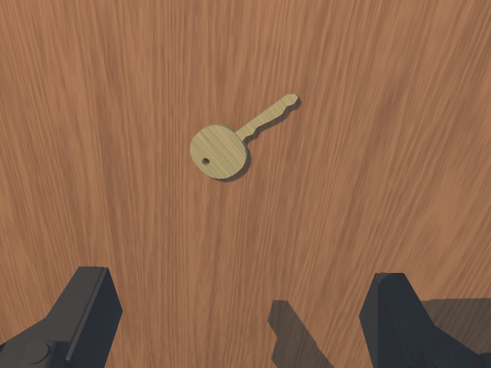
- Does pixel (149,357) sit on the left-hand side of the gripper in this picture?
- Yes.
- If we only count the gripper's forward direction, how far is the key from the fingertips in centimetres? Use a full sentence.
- Depth-wise, along the approach, the key lies in front of the fingers by 7.9 centimetres.
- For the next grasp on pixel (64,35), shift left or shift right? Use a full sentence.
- In this image, pixel (64,35) sits on the gripper's left.
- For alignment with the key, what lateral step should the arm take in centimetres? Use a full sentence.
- The TCP must translate sideways to align with the key, by 0.6 centimetres left.
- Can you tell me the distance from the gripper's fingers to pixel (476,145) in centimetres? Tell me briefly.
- Straight-line range from the fingertips to pixel (476,145): 12.2 centimetres.
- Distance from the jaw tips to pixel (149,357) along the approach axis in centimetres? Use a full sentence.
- The axial distance from the jaws to pixel (149,357) is 6.6 centimetres.
